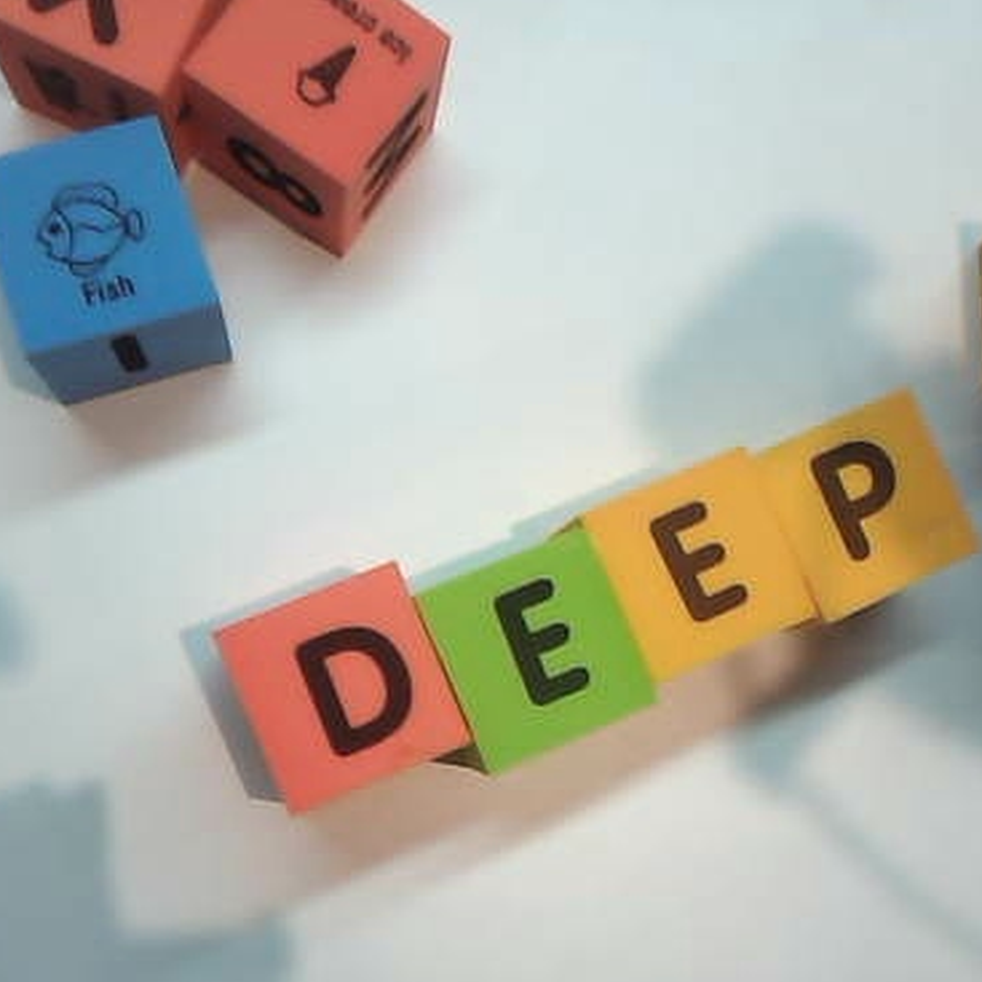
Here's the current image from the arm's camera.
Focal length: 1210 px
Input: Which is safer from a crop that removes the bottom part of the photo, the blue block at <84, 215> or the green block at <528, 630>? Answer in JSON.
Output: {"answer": "the blue block"}
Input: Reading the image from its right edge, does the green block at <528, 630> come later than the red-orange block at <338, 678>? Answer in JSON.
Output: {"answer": "no"}
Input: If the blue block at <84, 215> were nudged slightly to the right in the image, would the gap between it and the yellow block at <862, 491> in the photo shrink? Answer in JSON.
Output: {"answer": "yes"}
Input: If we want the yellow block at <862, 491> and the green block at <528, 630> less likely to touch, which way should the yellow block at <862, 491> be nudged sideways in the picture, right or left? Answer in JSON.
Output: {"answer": "right"}
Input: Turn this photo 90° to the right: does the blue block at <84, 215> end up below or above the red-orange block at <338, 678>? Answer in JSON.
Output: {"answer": "above"}
